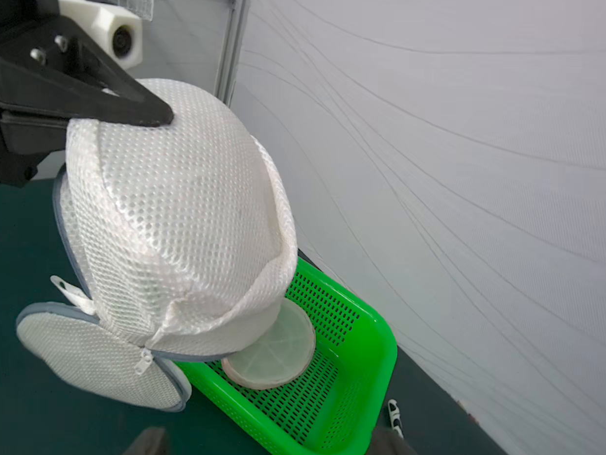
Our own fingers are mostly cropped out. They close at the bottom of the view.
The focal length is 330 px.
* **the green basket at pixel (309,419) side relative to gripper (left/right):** right
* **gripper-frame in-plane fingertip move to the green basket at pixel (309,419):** 6.2 cm right, 31.1 cm down
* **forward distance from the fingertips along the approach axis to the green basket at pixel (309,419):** 26.6 cm
